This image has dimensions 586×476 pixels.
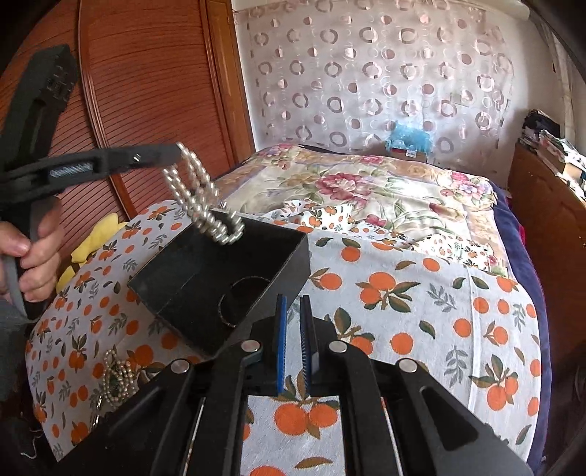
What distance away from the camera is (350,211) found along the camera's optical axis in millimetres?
727

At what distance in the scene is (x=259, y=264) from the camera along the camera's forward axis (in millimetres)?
235

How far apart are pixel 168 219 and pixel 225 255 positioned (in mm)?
188

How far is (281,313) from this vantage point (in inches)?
4.02

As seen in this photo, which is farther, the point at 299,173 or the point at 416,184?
the point at 299,173

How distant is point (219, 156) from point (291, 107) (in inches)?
41.23

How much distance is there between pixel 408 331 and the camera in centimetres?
16.8

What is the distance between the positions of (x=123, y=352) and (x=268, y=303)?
7.07 inches

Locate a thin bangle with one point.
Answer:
[234, 304]

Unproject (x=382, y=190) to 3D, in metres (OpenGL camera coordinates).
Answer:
(0.392, 0.244, -0.897)

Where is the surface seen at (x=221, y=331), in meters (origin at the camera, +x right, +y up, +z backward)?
(-0.064, -0.077, -0.189)

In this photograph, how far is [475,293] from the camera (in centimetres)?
17.6

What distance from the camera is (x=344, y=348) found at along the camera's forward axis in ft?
0.247

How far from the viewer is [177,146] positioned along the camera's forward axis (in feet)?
0.494

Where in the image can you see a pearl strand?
(205, 198)

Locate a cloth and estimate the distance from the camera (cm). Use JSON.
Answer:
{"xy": [421, 311], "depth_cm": 17.8}

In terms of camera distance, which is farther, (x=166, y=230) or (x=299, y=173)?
(x=299, y=173)

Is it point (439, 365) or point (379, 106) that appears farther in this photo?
point (379, 106)

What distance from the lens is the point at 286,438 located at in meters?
0.117

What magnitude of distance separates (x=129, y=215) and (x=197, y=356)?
86.9 centimetres

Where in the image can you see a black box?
[278,271]
